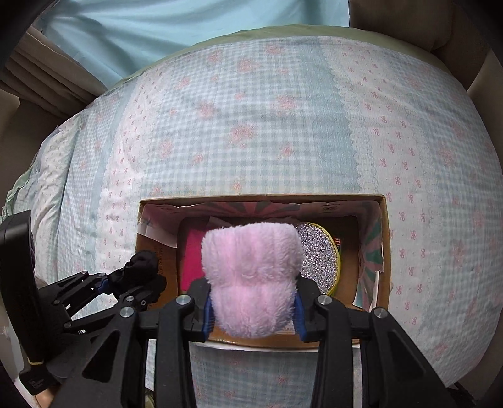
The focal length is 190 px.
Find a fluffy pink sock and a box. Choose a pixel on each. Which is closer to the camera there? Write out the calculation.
Fluffy pink sock: pixel (252, 264), depth ≈ 8.4 cm
Box: pixel (357, 218), depth ≈ 25.5 cm
Comparison: 8.4 < 25.5
Closer to the camera: fluffy pink sock
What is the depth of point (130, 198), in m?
0.374
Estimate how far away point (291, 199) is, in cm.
20.2
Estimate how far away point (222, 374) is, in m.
0.262
